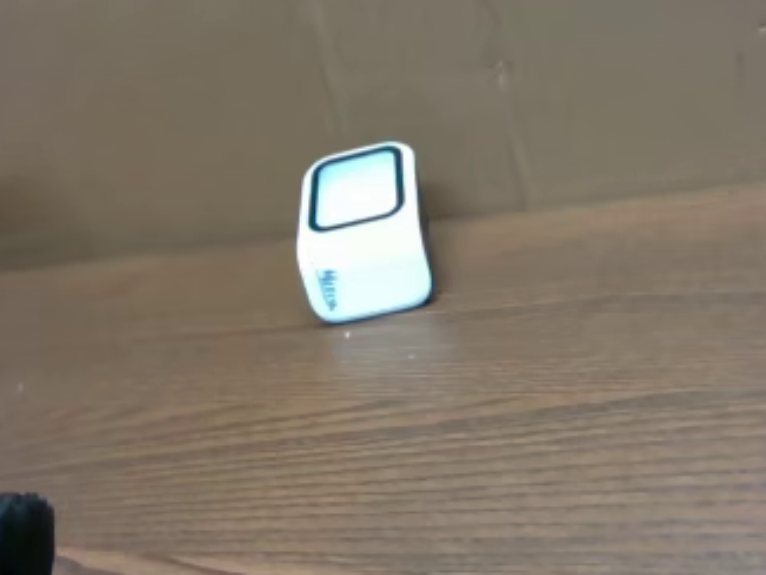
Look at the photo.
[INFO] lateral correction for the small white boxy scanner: left
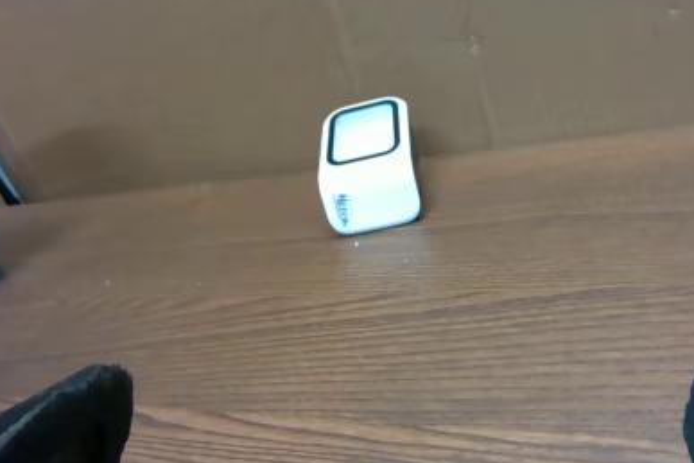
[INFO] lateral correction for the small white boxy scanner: left
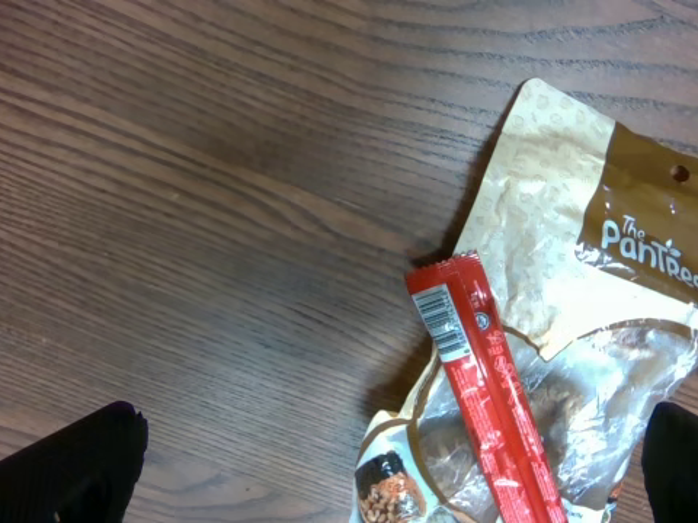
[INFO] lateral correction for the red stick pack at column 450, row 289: right
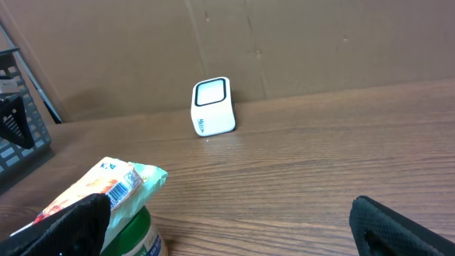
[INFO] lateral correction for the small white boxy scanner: left
